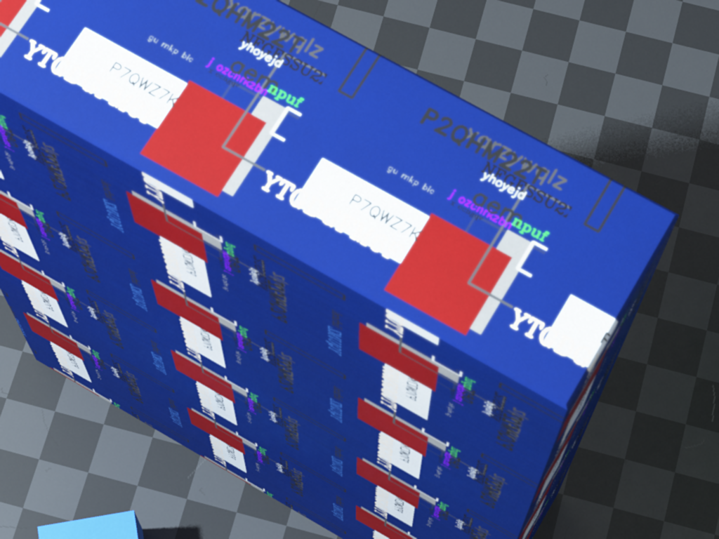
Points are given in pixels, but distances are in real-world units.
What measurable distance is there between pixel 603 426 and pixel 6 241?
0.246 metres

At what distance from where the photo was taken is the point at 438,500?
58.9 cm

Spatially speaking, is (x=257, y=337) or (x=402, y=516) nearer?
(x=257, y=337)

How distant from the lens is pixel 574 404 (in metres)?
0.467

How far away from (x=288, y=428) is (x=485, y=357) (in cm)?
17.4

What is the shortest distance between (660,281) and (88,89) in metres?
0.338

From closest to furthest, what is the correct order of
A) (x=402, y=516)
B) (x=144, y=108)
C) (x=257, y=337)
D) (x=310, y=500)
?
(x=144, y=108)
(x=257, y=337)
(x=402, y=516)
(x=310, y=500)

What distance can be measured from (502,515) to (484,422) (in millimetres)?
79

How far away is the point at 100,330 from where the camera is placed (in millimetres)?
639

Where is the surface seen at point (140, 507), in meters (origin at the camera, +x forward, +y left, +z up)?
(0.725, 0.079, -0.086)

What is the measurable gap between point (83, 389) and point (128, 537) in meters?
0.072

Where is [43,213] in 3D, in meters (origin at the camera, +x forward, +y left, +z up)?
(0.547, 0.086, 0.015)

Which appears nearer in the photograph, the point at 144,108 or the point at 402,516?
the point at 144,108

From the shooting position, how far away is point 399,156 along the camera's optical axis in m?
0.464

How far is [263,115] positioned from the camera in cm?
46.8

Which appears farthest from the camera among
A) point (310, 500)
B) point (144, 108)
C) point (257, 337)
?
point (310, 500)

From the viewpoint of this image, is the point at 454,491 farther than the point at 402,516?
No

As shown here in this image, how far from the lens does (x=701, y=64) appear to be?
785 millimetres

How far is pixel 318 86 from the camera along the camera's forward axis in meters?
0.470

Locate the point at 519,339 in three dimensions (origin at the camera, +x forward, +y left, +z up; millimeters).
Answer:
(450, -36, -16)

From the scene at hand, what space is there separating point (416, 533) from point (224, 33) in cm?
22.5

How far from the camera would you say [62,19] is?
1.560 ft

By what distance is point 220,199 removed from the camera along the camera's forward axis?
461 millimetres
